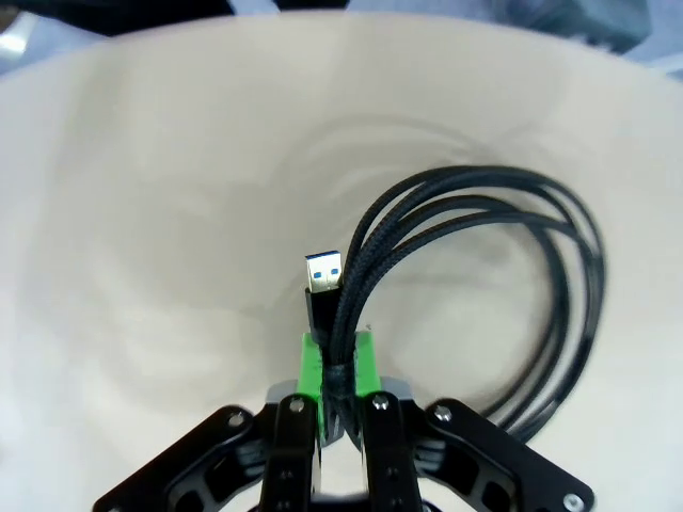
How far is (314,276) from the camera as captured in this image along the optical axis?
14.3cm

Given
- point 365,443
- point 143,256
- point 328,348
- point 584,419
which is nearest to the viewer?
point 365,443

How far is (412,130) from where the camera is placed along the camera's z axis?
164mm

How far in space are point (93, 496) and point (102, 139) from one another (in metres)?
0.243

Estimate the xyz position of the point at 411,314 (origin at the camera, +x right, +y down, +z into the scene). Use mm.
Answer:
(34, 25, 184)

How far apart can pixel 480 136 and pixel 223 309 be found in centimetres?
14.7

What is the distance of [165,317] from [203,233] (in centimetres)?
4.8

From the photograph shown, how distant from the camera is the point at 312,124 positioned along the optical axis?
16.2 centimetres

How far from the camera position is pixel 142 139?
0.520ft

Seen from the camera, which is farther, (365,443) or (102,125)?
(102,125)

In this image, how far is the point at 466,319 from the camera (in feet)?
0.610

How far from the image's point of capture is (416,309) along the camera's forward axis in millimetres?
183

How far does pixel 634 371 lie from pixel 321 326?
22.2cm

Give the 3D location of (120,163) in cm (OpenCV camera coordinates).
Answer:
(-10.5, -4.7, 16.0)

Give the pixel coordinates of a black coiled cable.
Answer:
[486, 289]

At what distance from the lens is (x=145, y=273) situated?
0.173 meters

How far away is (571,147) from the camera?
6.66 inches

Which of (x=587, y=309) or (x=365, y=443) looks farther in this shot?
(x=587, y=309)
